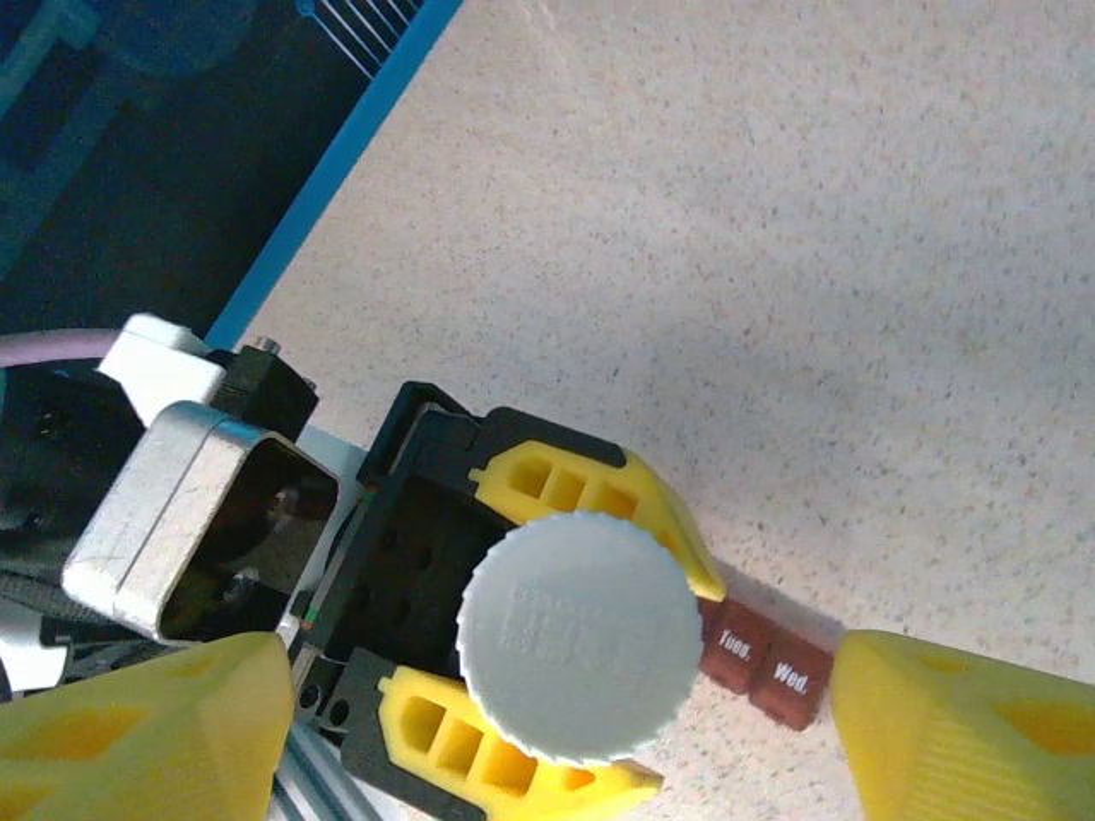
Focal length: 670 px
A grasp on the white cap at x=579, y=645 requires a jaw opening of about 0.04m.
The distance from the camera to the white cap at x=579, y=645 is 0.11m.
